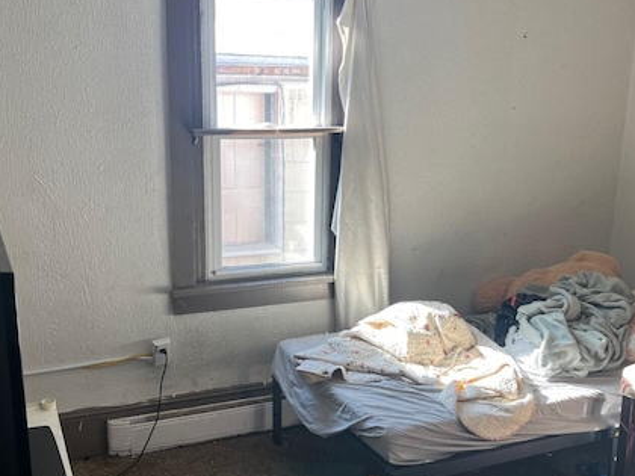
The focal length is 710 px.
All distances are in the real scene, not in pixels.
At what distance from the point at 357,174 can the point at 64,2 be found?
1.24 meters

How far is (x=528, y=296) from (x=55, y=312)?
183 cm

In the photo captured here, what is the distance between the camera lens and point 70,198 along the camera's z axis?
98.2 inches

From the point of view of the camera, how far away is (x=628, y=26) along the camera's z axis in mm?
3378

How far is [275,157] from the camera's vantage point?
2.84m

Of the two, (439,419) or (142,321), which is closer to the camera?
(439,419)

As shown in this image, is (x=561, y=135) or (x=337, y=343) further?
(x=561, y=135)

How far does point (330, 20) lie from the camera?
9.21 feet

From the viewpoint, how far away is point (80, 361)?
103 inches

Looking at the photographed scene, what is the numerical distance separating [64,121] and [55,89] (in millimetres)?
109

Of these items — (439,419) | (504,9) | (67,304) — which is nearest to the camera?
(439,419)

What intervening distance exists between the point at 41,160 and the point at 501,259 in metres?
2.04

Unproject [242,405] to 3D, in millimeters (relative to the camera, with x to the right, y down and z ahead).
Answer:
(-305, 684, 2843)

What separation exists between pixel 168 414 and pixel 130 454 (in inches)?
8.0

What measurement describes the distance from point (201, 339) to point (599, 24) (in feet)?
7.46

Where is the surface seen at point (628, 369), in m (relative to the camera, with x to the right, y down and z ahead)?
(1.00, 0.43, 2.31)

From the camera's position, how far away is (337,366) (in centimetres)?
245

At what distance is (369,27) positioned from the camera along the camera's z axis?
279 cm

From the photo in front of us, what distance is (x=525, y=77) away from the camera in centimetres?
320

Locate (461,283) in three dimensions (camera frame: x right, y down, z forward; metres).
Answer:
(0.65, 0.21, 3.24)

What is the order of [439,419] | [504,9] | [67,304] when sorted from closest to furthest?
[439,419] → [67,304] → [504,9]

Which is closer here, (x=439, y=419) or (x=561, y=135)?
(x=439, y=419)

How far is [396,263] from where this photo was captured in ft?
10.1
